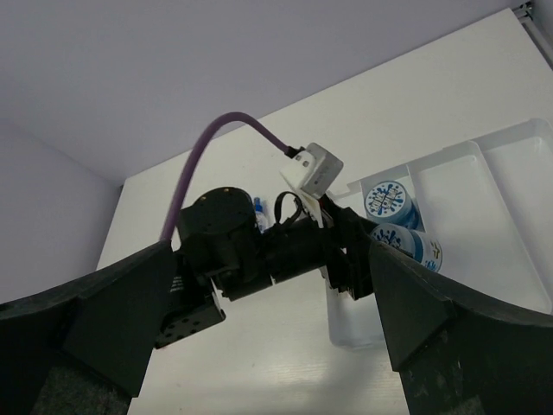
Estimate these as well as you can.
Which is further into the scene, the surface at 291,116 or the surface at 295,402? That's the surface at 291,116.
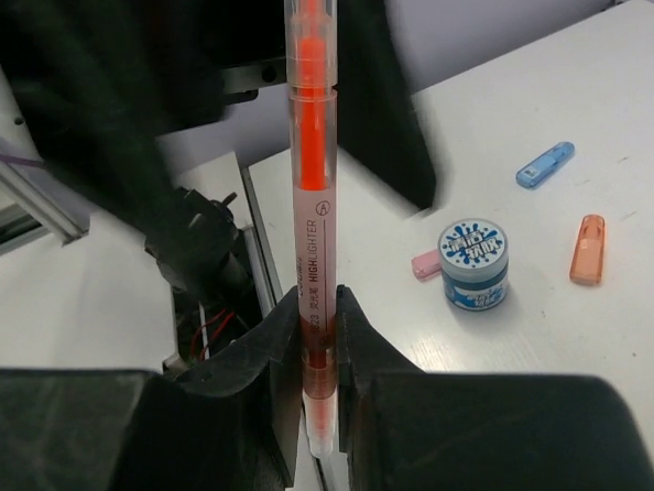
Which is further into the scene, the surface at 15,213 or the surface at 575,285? That's the surface at 15,213.
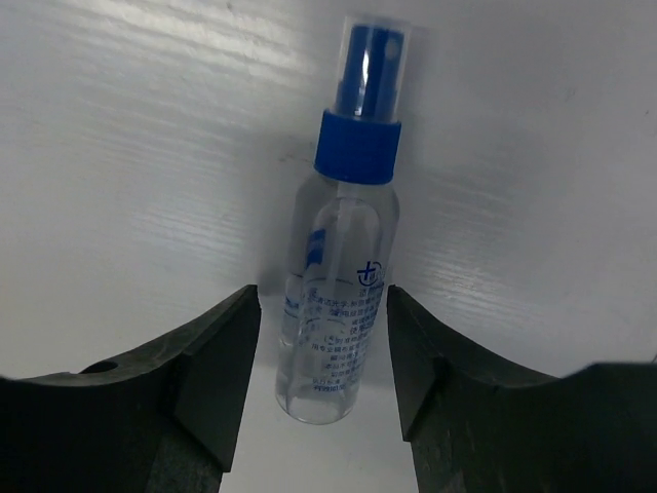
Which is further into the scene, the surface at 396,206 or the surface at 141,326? That's the surface at 141,326.
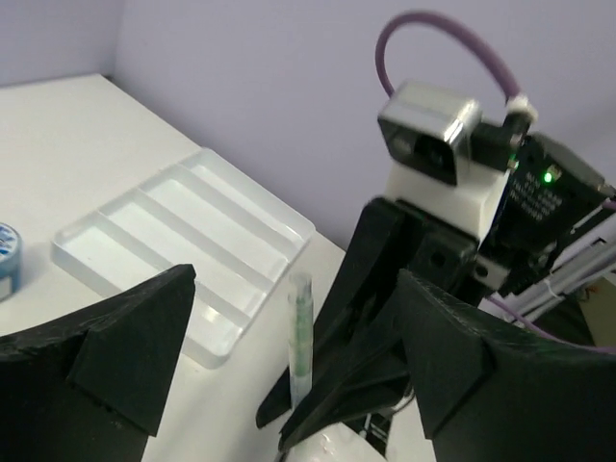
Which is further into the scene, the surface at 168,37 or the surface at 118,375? That's the surface at 168,37.
